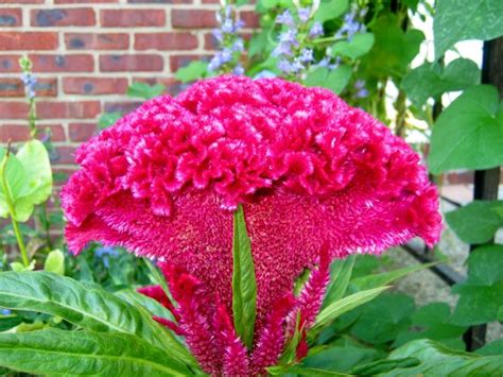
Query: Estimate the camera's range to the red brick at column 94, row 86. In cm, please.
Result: ~296.3 cm
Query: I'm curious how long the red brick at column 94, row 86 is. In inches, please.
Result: ~7.7 in
